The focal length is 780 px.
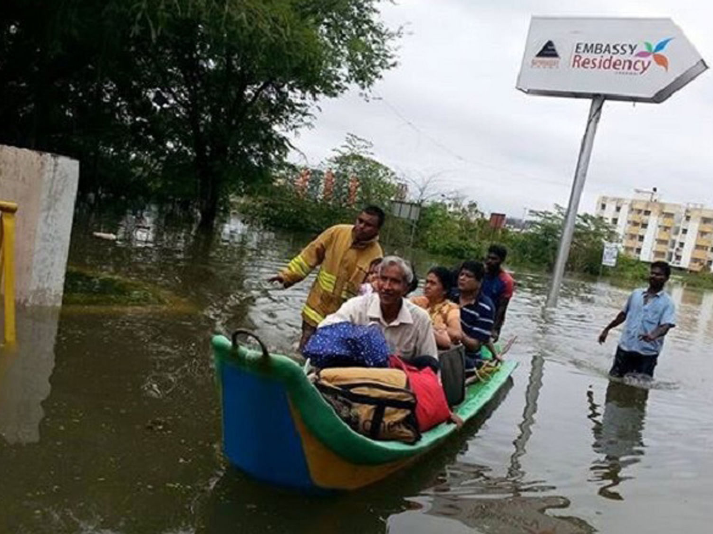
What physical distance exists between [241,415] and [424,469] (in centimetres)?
189

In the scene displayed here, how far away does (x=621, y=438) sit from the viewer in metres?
7.45

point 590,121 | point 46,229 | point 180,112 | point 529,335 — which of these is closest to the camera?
point 46,229

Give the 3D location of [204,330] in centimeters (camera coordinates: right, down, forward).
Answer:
(-173, 72, 886)

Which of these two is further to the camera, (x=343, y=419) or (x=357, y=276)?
(x=357, y=276)

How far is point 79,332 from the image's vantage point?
24.2 ft

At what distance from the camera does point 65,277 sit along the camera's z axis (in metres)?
9.66

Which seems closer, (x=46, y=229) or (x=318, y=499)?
(x=318, y=499)

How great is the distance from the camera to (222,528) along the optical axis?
3.93m

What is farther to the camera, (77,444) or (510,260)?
(510,260)

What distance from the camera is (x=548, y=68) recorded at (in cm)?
1918

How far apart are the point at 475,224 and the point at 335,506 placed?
41.4 meters

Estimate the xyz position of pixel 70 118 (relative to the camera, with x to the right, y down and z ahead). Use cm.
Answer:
(-712, -371, 1939)

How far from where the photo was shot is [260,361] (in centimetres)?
379

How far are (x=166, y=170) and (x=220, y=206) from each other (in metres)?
5.22

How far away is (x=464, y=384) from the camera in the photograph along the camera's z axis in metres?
6.40

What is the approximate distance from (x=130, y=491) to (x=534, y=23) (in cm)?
1807

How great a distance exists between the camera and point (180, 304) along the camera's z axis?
10225 millimetres

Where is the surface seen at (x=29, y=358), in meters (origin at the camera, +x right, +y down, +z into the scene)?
(-2.60, 0.73, 6.18)

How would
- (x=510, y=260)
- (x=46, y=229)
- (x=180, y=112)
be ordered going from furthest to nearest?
1. (x=510, y=260)
2. (x=180, y=112)
3. (x=46, y=229)

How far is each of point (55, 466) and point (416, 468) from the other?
2353 mm

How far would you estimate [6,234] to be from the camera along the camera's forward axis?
6.01 meters

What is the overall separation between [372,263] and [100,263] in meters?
7.85
